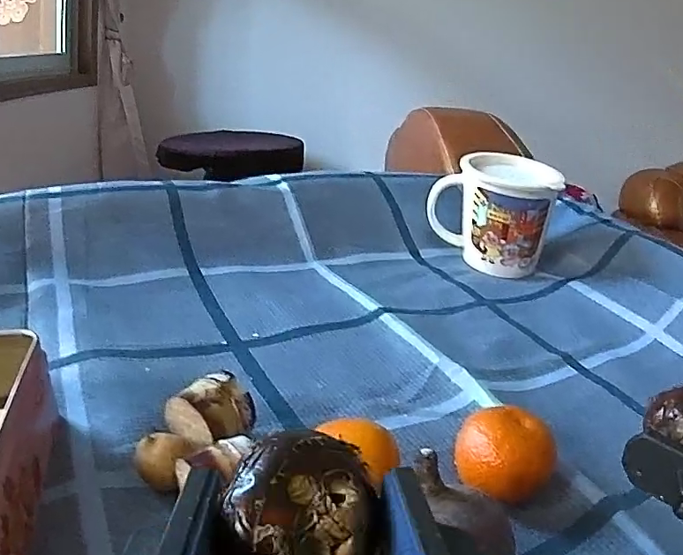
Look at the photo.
depth at point 35,471:
19 cm
point 604,28 ↔ point 648,437 distance:
273 cm
can see the stool:
yes
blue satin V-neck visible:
no
